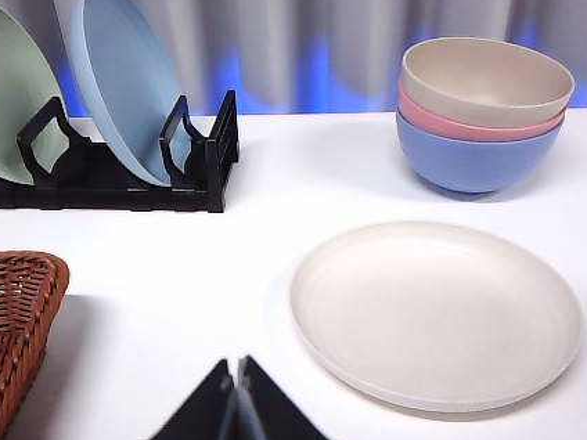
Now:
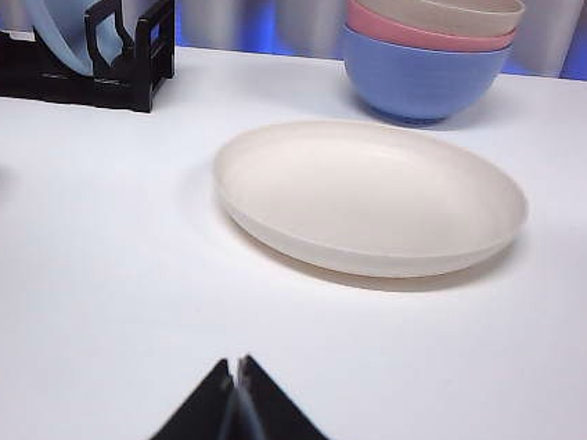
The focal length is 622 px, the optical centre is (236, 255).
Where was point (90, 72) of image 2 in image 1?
[168, 184]
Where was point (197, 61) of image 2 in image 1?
[259, 133]
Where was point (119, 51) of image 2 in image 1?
[189, 148]
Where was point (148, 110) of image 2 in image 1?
[221, 209]
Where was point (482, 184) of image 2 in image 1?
[539, 287]
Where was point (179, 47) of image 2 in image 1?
[241, 118]
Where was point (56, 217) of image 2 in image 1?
[161, 357]
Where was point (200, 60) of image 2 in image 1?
[261, 131]
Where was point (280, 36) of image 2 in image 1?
[334, 94]
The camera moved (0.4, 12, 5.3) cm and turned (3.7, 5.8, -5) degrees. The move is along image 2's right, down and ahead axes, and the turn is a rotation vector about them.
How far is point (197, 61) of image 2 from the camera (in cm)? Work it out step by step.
In image 1: (259, 133)
Lens distortion: small
With the camera's turn undone = (259, 133) rotated by (-3.7, -5.8, 5) degrees = (205, 174)
Disparity in y = 174 − 61 = 113 px
Pixels from centre = 174 − 255 = -81 px
Depth = (focal length × move down − pixels from centre × move ahead) / disparity = (622 × 12 − (-81) × 5.3) / 113 = (7464 − (-429.3)) / 113 = 7893.3 / 113 = 69.9 cm
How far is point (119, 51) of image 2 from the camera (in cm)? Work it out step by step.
In image 1: (189, 148)
Lens distortion: small
With the camera's turn undone = (189, 148) rotated by (-3.7, -5.8, 5) degrees = (134, 181)
Disparity in y = 181 − 51 = 130 px
Pixels from centre = 181 − 255 = -74 px
Depth = (focal length × move down − pixels from centre × move ahead) / disparity = (622 × 12 − (-74) × 5.3) / 130 = (7464 − (-392.2)) / 130 = 7856.2 / 130 = 60.4 cm
